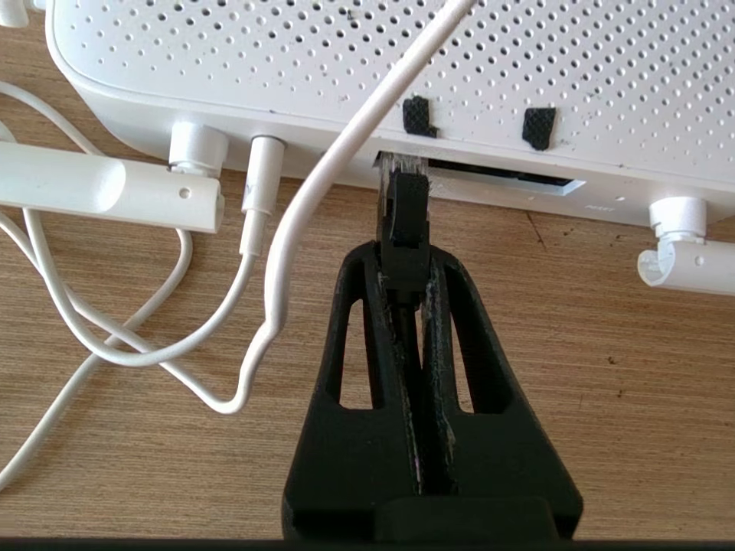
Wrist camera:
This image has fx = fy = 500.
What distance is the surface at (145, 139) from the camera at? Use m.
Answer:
Approximately 0.137 metres.
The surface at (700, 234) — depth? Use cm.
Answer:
Approximately 14.3 centimetres.
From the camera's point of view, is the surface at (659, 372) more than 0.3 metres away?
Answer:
No.
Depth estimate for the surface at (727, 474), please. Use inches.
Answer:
Approximately 6.4 inches.
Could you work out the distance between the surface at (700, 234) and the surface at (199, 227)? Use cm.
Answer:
Approximately 13.9 centimetres.
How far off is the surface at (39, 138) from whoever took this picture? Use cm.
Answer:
Approximately 14.9 centimetres.
